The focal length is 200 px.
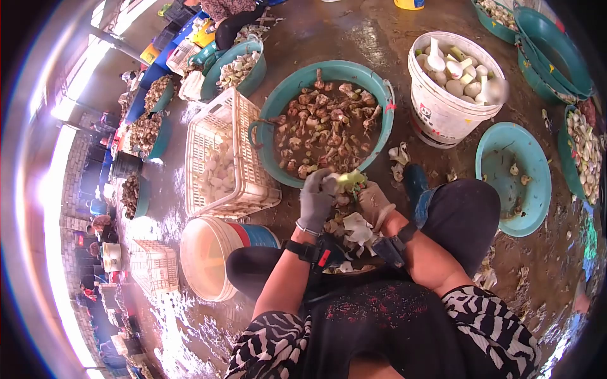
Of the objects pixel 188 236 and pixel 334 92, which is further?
pixel 334 92

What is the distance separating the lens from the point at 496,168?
20.91 inches

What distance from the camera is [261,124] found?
76.7 cm

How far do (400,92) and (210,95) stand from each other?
110.8 centimetres

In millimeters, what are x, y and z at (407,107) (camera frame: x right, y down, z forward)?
(380, -368, 702)

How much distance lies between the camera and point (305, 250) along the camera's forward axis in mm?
367

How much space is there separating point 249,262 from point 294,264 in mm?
156

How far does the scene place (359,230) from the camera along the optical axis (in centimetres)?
63.0

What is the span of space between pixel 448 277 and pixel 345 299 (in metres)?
0.18

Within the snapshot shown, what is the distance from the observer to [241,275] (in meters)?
0.43

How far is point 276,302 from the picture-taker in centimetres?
32.0

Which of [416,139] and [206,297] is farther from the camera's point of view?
[416,139]

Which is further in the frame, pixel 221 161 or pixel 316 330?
pixel 221 161

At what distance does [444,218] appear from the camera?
0.987 ft

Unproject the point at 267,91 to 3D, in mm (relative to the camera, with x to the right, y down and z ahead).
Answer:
(-292, -605, 1003)

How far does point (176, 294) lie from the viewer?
3.626 ft

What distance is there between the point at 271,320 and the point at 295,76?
2.807 ft

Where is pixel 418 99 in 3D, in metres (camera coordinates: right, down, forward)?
(0.303, -0.285, 0.476)

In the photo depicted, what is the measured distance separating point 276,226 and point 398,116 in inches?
28.01

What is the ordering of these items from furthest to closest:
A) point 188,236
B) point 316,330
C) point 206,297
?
point 188,236 > point 206,297 > point 316,330

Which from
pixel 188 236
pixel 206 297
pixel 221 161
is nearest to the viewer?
pixel 206 297

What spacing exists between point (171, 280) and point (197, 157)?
38.94 inches

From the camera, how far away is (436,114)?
1.450 feet
